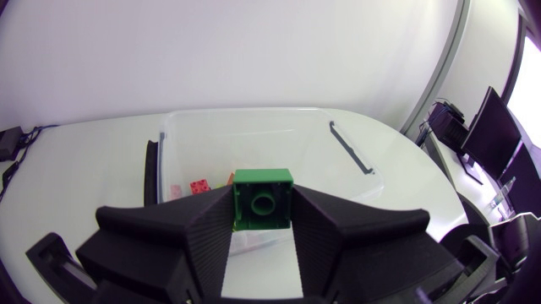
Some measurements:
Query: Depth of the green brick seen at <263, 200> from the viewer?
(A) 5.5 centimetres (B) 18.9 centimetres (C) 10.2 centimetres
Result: C
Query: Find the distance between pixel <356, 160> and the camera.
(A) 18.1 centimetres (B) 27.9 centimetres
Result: B
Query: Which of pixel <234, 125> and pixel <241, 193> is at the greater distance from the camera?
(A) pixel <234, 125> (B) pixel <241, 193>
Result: A
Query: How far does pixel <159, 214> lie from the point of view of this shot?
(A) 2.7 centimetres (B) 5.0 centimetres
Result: B
